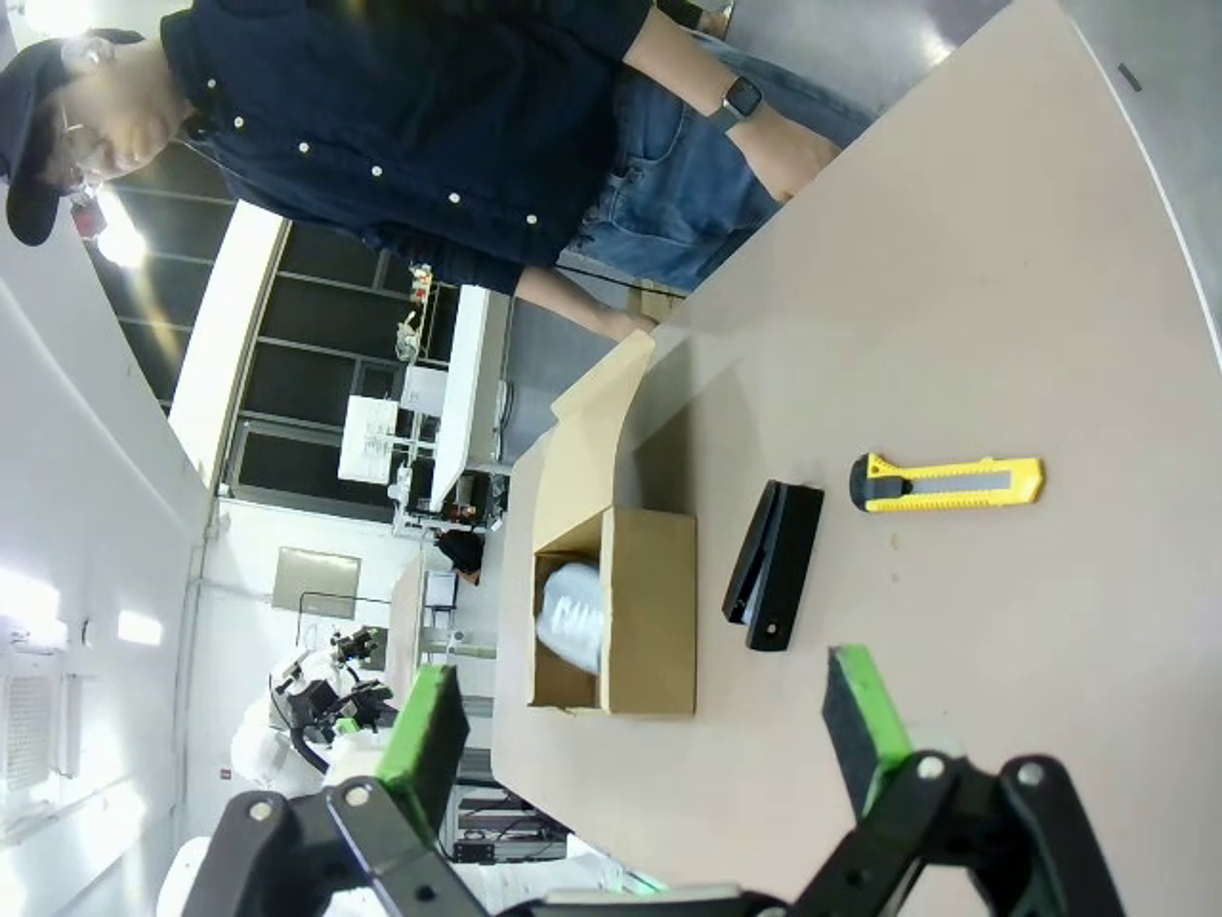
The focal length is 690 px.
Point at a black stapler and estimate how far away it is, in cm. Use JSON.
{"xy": [774, 558], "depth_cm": 46.6}
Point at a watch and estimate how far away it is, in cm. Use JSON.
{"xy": [745, 96], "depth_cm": 63.4}
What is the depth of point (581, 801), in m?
0.78
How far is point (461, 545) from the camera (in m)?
4.81
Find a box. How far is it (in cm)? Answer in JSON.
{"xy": [642, 549], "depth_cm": 60.4}
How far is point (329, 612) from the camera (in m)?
5.66
